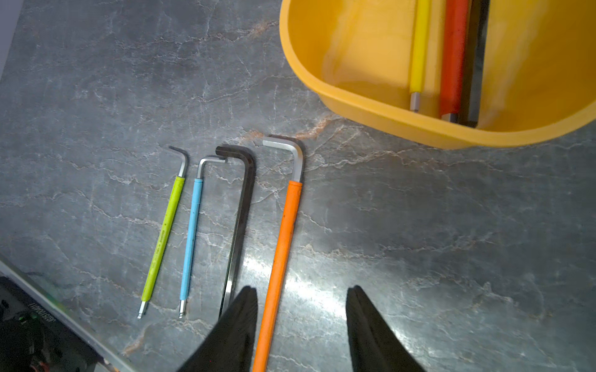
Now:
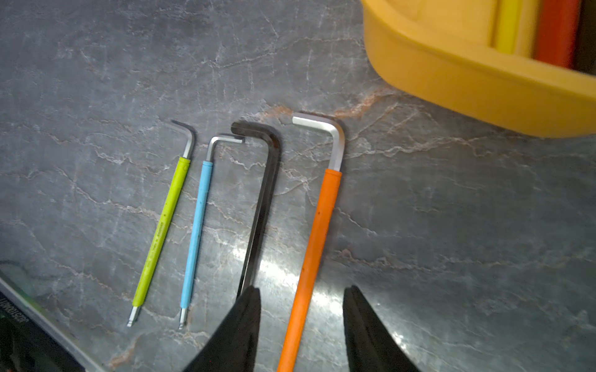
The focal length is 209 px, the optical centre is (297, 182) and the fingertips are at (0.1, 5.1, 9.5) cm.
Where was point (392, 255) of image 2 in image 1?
[344, 247]
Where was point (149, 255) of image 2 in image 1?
[154, 258]
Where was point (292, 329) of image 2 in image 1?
[268, 311]
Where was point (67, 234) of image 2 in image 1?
[86, 244]
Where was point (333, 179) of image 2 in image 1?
[295, 188]
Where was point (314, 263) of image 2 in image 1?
[283, 257]
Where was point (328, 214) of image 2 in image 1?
[293, 217]
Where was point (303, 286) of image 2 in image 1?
[275, 276]
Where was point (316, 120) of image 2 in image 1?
[281, 142]
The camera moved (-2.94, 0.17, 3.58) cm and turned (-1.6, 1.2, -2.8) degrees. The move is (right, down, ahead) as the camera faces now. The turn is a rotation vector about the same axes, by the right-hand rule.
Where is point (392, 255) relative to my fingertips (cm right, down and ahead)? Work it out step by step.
Same point in image 1: (344, 247)
Lens distortion: small
With the camera's turn undone = (344, 247) rotated by (1.6, -1.2, 2.8) degrees = (336, 242)
Parallax in x = 336 - 392 = -56 px
Pixels from centre = 336 - 297 = 39 px
Depth = (focal length * move right - pixels from centre * move ahead) / parallax = (209 * (-2.94) - 39 * 3.58) / (-56) = (-614.46 - 139.62) / (-56) = -754.08 / (-56) = 13.5 cm
Right of the camera: about 6.1 cm
Down from the camera: about 4.4 cm
Offset = (right, down, depth) - fingertips = (6.1, 4.4, 13.5) - (0.1, 5.1, 9.5) = (6.0, -0.7, 4.0) cm
Is that point where the fingertips would close? no
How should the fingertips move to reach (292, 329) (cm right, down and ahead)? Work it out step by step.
Same point in image 1: (268, 311)
Lens distortion: small
With the camera's turn undone = (268, 311) rotated by (1.6, -1.2, 2.8) degrees = (258, 302)
Parallax in x = 258 - 292 = -34 px
Pixels from centre = 258 - 297 = -39 px
Depth = (focal length * move right - pixels from centre * move ahead) / parallax = (209 * (-2.94) - (-39) * 3.58) / (-34) = (-614.46 - (-139.62)) / (-34) = -474.84 / (-34) = 14.0 cm
Right of the camera: about -0.3 cm
Down from the camera: about 9.2 cm
Offset = (right, down, depth) - fingertips = (-0.3, 9.2, 14.0) - (0.1, 5.1, 9.5) = (-0.4, 4.1, 4.5) cm
Is that point where the fingertips would close? no
